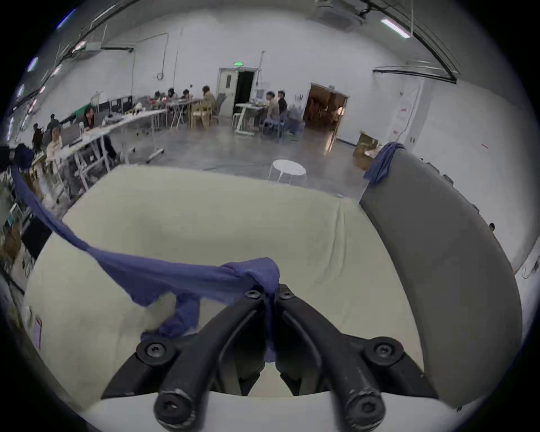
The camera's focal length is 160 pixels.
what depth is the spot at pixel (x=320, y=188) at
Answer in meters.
2.28 m
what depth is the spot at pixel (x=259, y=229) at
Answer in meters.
0.70 m
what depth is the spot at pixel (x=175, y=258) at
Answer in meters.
0.50 m
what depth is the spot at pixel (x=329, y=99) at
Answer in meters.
5.14 m
